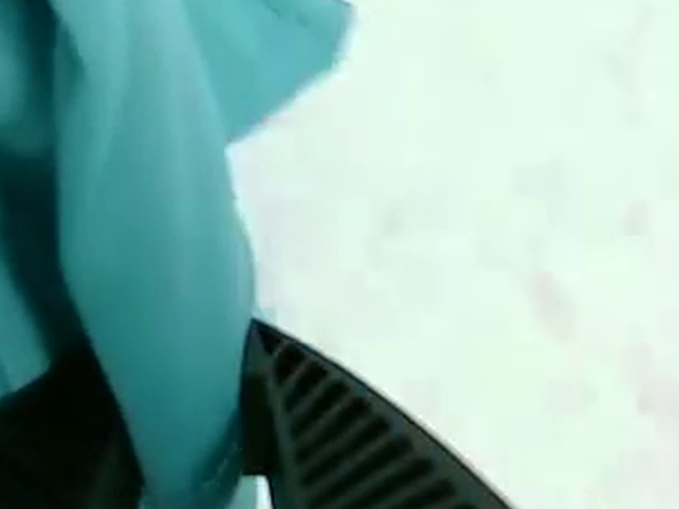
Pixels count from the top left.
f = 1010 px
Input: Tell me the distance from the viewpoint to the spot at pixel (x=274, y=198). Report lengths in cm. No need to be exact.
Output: Around 21 centimetres.
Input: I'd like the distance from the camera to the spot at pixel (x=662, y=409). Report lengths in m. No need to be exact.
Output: Around 0.23 metres.
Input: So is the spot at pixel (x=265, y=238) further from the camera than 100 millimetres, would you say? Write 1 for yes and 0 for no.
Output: 1
